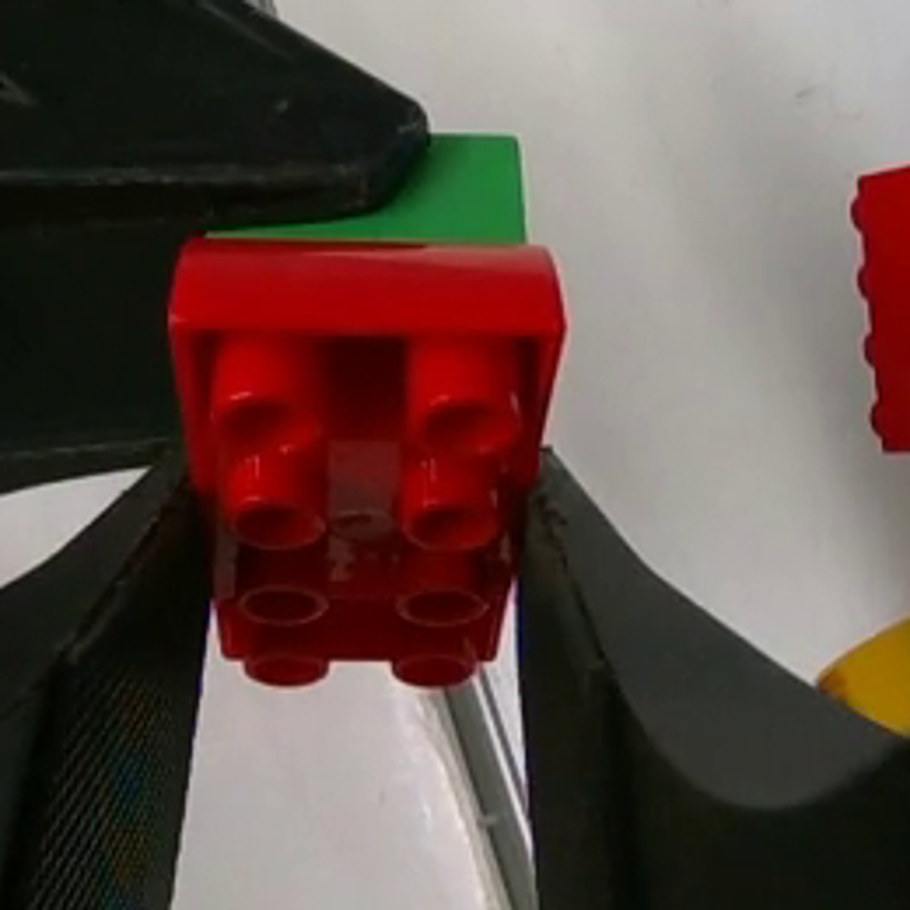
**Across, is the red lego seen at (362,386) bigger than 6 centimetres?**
No

